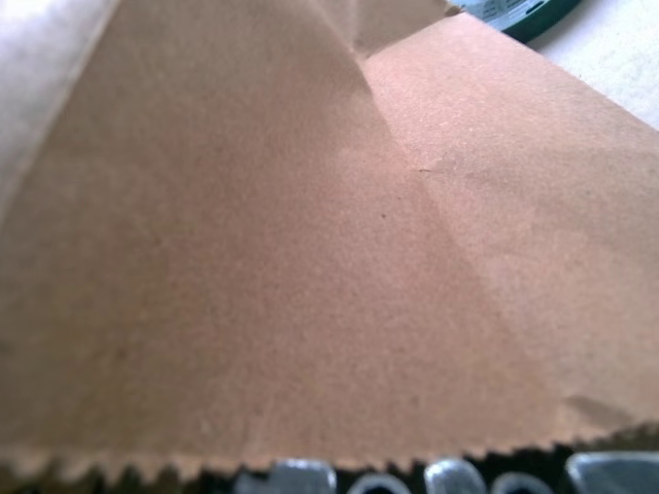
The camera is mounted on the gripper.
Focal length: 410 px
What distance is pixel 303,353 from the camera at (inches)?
Maybe 3.9 inches.
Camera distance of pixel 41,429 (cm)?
8.9 centimetres.
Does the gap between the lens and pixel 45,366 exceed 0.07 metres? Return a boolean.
True
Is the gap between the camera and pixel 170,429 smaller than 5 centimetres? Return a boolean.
False
